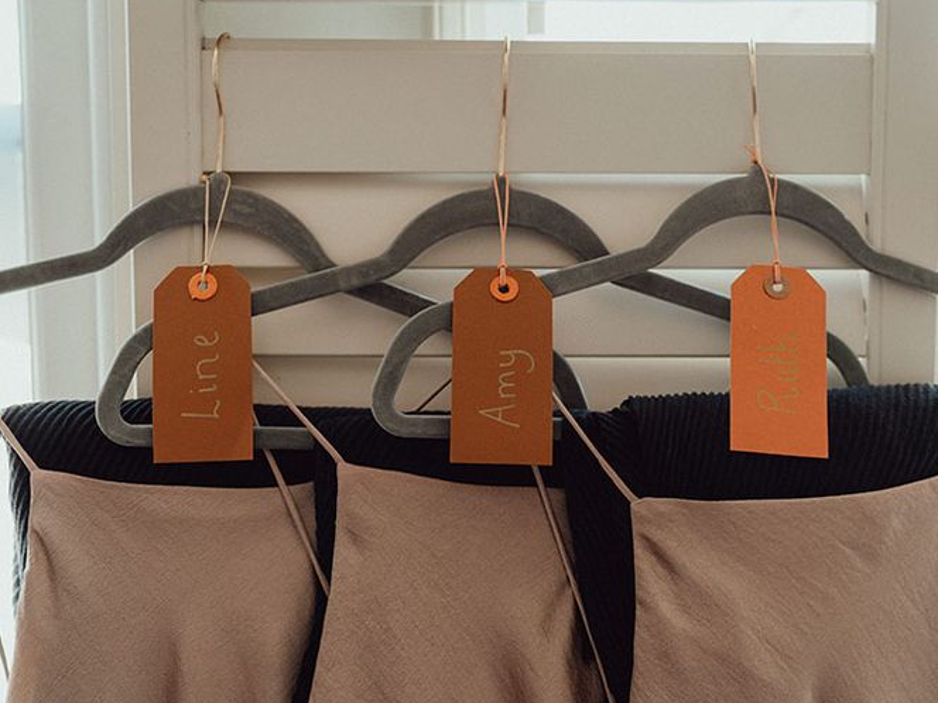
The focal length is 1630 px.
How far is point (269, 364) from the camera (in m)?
1.01
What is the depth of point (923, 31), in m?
0.99
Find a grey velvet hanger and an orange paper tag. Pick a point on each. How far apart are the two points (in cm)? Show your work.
Grey velvet hanger: pixel (401, 256), depth ≈ 96.1 cm
Orange paper tag: pixel (202, 366), depth ≈ 93.5 cm
Difference across the image ≈ 13.2 cm
Depth difference = 96.1 − 93.5 = 2.6 cm
Distance = √(difference across the image² + depth difference²) = √(13.2² + 2.6²) = 13.5 cm
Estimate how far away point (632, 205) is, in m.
0.99
